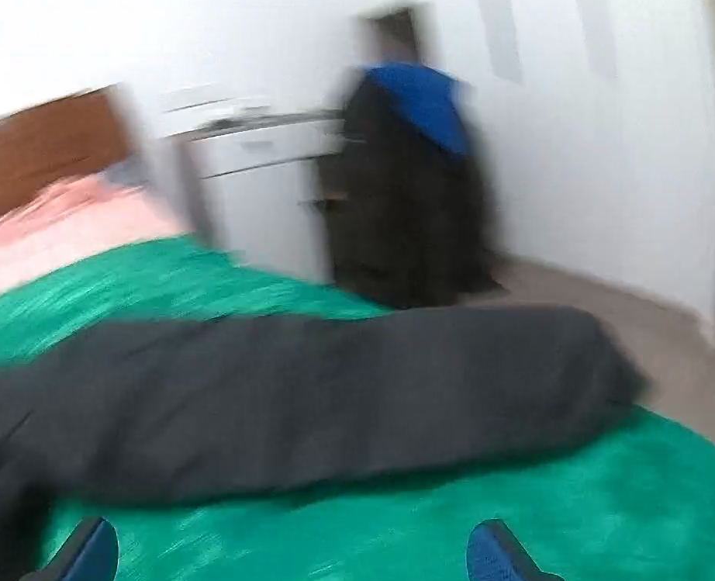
The real-world distance between the surface at (561, 141) and the surface at (466, 82) is approximately 0.62 metres.
The real-world distance between the surface at (416, 101) and the surface at (540, 427) is approximately 1.80 metres.
The real-world distance between the surface at (440, 288) and the surface at (575, 265) is approximately 0.79 metres.
